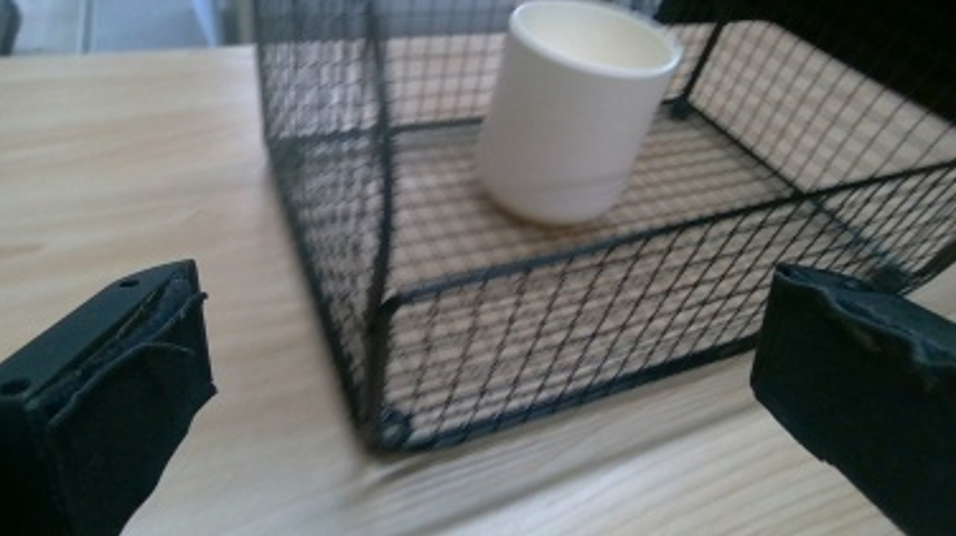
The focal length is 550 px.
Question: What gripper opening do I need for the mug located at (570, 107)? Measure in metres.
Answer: 0.077 metres wide.

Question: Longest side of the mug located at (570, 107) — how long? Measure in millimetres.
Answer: Around 119 millimetres long.

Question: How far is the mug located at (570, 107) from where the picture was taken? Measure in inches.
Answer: Estimated at 9.5 inches.

